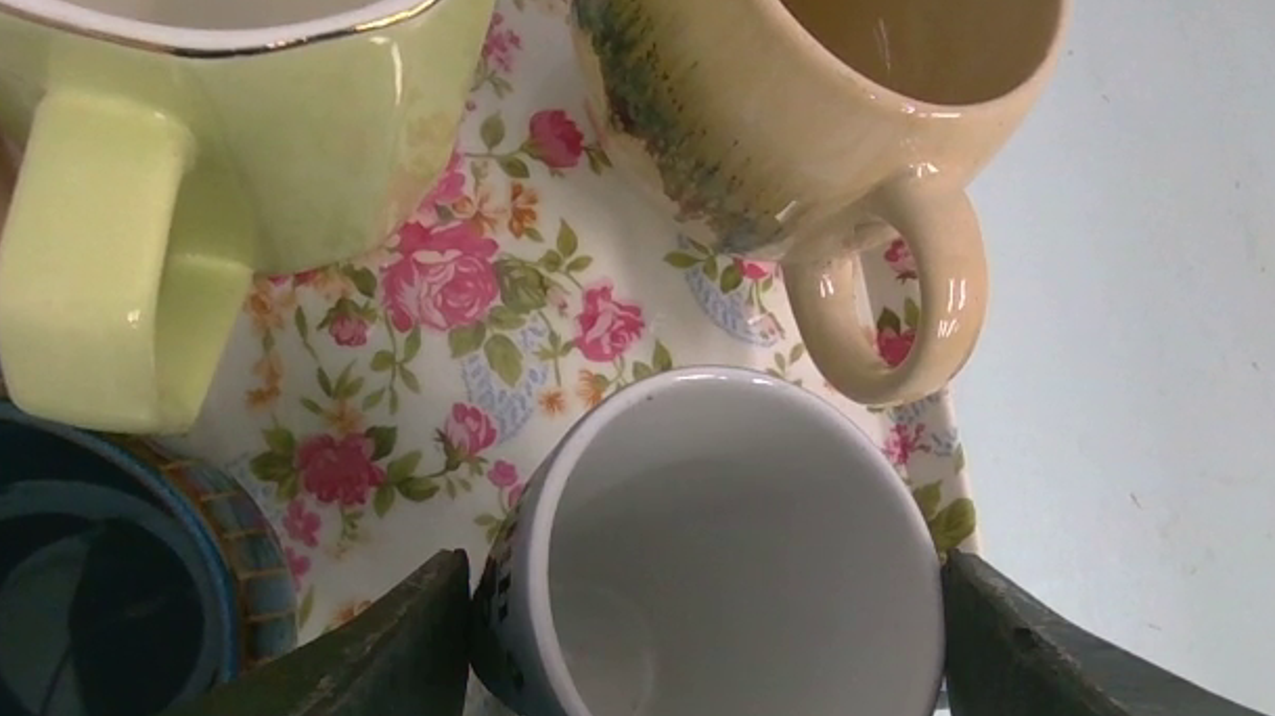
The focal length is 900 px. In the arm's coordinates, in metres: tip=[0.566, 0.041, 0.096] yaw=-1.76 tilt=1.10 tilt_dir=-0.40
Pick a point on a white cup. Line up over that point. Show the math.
White cup: pixel (712, 597)
Spot straight below the gripper: (691, 583)
Offset right in the picture ≈ 0.005 m
Offset up in the picture ≈ -0.003 m
Picture right, in the arm's axes = (cos(yaw), sin(yaw)) = (cos(-1.76), sin(-1.76)) = (-0.188, -0.982)
Picture up, in the arm's axes = (-sin(yaw), cos(yaw)) = (0.982, -0.188)
Move = offset right * picture right + offset up * picture up = 0.005 * (-0.188, -0.982) + (-0.003) * (0.982, -0.188) = (-0.004, -0.004) m
New position = tip + move = (0.566, 0.041) + (-0.004, -0.004) = (0.562, 0.037) m
Length of the move = sqrt((-0.004)^2 + (-0.004)^2) = 0.006 m
Lined up to begin with (within 0.02 m)? 0.006 < 0.02, so yes
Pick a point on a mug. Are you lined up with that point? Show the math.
Mug: pixel (225, 95)
Spot straight below the gripper: (691, 583)
Offset right in the picture ≈ -0.073 m
Offset up in the picture ≈ 0.053 m
Picture right, in the arm's axes = (cos(yaw), sin(yaw)) = (cos(-1.76), sin(-1.76)) = (-0.188, -0.982)
Picture up, in the arm's axes = (-sin(yaw), cos(yaw)) = (0.982, -0.188)
Move = offset right * picture right + offset up * picture up = -0.073 * (-0.188, -0.982) + 0.053 * (0.982, -0.188) = (0.066, 0.062) m
New position = tip + move = (0.566, 0.041) + (0.066, 0.062) = (0.632, 0.103) m
Length of the move = sqrt(0.066^2 + 0.062^2) = 0.091 m
Lined up (within 0.02 m)? 0.091 >= 0.02, so no
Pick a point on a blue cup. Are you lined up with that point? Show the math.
Blue cup: pixel (65, 589)
Spot straight below the gripper: (691, 583)
Offset right in the picture ≈ -0.110 m
Offset up in the picture ≈ -0.001 m
Picture right, in the arm's axes = (cos(yaw), sin(yaw)) = (cos(-1.76), sin(-1.76)) = (-0.188, -0.982)
Picture up, in the arm's axes = (-sin(yaw), cos(yaw)) = (0.982, -0.188)
Move = offset right * picture right + offset up * picture up = -0.110 * (-0.188, -0.982) + (-0.001) * (0.982, -0.188) = (0.020, 0.108) m
New position = tip + move = (0.566, 0.041) + (0.020, 0.108) = (0.586, 0.149) m
Length of the move = sqrt(0.020^2 + 0.108^2) = 0.110 m
Lined up (within 0.02 m)? 0.110 >= 0.02, so no
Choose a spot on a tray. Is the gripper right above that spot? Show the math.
Tray: pixel (423, 356)
Spot straight below the gripper: (691, 583)
Offset right in the picture ≈ -0.045 m
Offset up in the picture ≈ 0.054 m
Picture right, in the arm's axes = (cos(yaw), sin(yaw)) = (cos(-1.76), sin(-1.76)) = (-0.188, -0.982)
Picture up, in the arm's axes = (-sin(yaw), cos(yaw)) = (0.982, -0.188)
Move = offset right * picture right + offset up * picture up = -0.045 * (-0.188, -0.982) + 0.054 * (0.982, -0.188) = (0.061, 0.034) m
New position = tip + move = (0.566, 0.041) + (0.061, 0.034) = (0.627, 0.075) m
Length of the move = sqrt(0.061^2 + 0.034^2) = 0.070 m
Lined up (within 0.02 m)? 0.070 >= 0.02, so no
